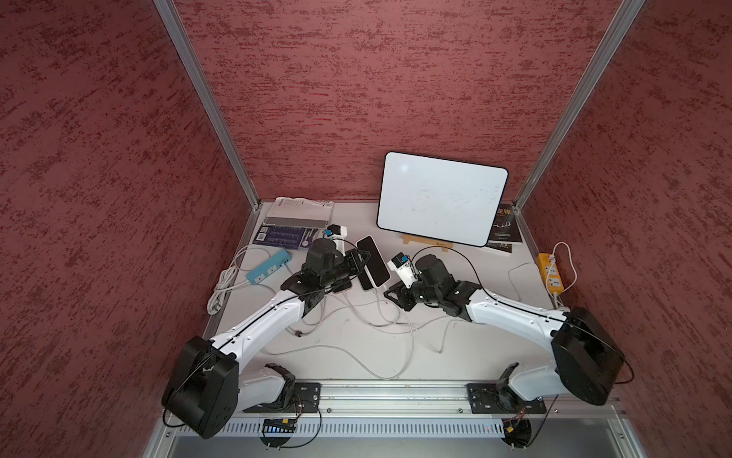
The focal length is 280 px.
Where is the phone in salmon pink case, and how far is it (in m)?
(341, 286), 0.958 m
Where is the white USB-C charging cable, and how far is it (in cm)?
(410, 363), 79.9 cm
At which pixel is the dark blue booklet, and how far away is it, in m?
(295, 237), 1.069 m
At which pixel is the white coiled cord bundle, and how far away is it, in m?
(212, 305), 0.918 m
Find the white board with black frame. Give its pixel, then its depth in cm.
(459, 202), 96.9 cm
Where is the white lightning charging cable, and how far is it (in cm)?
(443, 343), 85.7 cm
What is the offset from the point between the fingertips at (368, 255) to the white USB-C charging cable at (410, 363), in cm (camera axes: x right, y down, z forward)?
12.1, 31.0, -2.2
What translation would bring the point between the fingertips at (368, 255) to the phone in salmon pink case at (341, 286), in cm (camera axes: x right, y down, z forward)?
-9.7, 12.2, 13.8
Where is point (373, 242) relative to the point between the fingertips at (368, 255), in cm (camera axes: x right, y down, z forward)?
1.5, -3.6, 2.4
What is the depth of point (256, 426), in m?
0.714
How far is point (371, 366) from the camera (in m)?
0.807
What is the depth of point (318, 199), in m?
1.229
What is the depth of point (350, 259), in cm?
72.5
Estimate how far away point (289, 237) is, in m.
1.070
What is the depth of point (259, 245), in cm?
106.5
